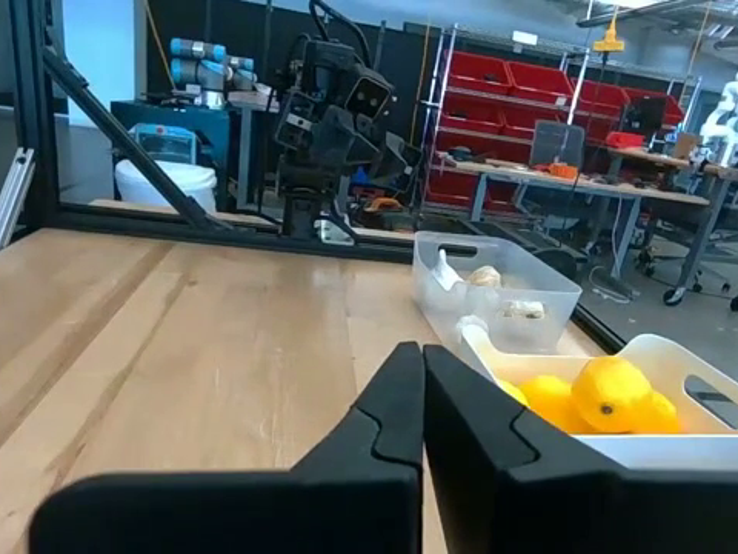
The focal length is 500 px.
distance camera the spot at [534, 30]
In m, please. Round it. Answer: Approx. 3.95 meters.
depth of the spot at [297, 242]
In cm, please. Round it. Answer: Approx. 75 centimeters.
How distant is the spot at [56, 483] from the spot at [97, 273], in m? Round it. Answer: Approx. 0.34 meters.
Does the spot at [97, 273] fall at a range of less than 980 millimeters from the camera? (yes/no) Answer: Yes.
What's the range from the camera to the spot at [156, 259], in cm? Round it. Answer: Approx. 65 centimeters.
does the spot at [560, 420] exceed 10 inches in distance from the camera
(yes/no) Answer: Yes.
